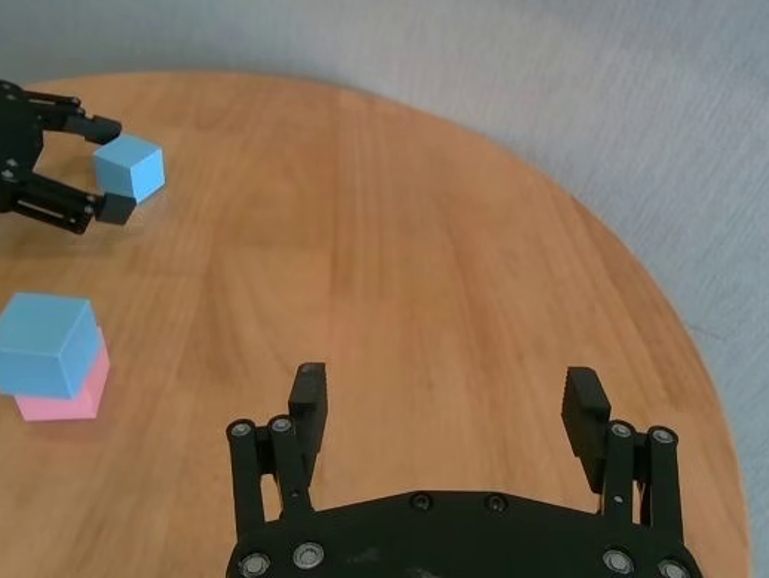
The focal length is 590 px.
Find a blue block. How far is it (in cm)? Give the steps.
Pixel: (40, 348)
Edges: (36, 396), (44, 295)
Size in the image = √((44 − 36)² + (396 − 295)²) = 101 px
Physical size ≈ 4.1 cm
Depth = focal length × physical size / size in the image = 590 × 4.1 / 101 = 24.0 cm
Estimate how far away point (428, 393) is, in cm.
31.1
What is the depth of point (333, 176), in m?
0.454
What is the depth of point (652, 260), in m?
0.542
